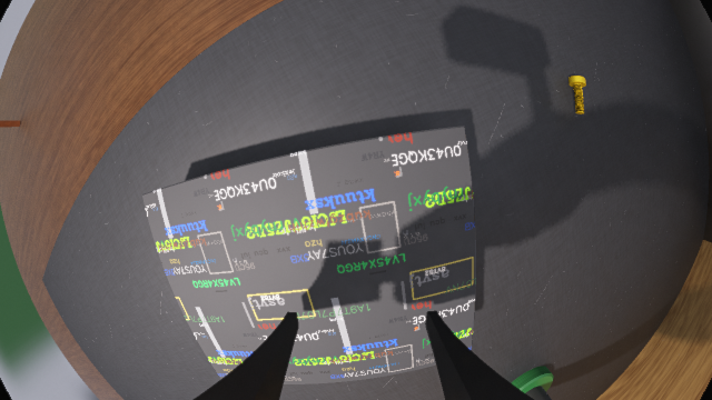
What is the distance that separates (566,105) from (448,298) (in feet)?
0.695

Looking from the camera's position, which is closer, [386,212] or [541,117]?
[386,212]

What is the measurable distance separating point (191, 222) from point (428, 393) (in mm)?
292

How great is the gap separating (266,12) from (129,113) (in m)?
1.115

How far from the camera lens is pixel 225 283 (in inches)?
5.16

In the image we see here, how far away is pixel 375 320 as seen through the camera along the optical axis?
13.7 cm

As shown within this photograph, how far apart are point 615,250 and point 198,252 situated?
0.450 meters

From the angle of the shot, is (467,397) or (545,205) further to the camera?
(545,205)

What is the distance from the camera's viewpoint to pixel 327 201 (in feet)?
0.407

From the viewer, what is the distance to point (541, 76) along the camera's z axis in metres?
0.160

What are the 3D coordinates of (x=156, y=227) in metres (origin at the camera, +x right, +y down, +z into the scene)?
(-0.130, 0.018, 0.124)

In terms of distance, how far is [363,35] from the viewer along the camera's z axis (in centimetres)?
15.4

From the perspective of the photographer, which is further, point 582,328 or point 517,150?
point 582,328

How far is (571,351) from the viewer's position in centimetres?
22.2

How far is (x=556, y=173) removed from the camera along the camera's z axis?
17.5 centimetres

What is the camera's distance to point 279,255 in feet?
0.421

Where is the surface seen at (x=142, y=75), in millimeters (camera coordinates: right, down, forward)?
(-927, -544, 693)
